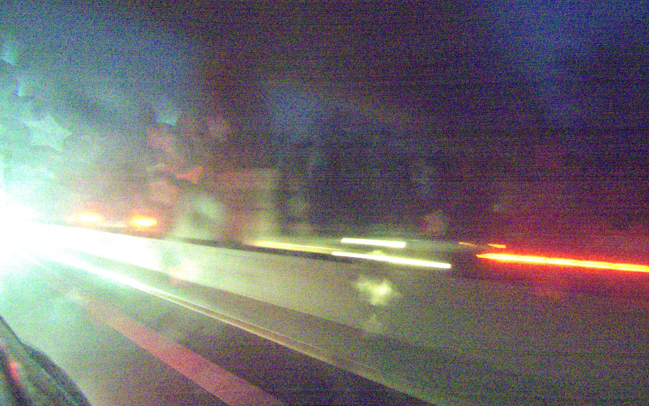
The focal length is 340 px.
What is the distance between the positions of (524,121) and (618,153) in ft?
82.0

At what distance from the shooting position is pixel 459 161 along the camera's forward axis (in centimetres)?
3946

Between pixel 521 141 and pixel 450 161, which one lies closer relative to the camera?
pixel 521 141

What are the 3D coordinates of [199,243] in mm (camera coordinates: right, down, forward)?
(-2981, 1016, 8420)

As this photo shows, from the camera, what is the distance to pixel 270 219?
169ft

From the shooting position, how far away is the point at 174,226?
61.9 metres

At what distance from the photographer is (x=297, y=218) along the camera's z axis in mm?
48954

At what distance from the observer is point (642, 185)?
2938 centimetres

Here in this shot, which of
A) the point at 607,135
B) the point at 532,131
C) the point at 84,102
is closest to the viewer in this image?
the point at 84,102

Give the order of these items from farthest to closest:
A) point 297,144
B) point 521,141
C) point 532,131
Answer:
point 297,144 → point 521,141 → point 532,131

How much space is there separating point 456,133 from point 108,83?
15.2 metres

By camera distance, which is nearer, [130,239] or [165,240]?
[130,239]

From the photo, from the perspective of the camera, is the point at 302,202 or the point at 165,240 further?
the point at 302,202

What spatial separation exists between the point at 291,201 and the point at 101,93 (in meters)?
52.9

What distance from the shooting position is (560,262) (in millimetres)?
5543

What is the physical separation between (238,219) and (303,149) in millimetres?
16155

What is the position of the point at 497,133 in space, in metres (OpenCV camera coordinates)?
(9.84, -3.70, 18.65)

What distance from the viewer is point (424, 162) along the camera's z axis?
40.5 meters

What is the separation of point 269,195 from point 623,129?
44584 millimetres

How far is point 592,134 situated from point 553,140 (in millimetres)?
22428

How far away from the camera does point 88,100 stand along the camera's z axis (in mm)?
1190

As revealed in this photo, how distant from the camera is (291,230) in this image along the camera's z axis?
43.5 m

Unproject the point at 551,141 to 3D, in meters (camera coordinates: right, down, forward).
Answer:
(14.67, -3.69, 21.34)
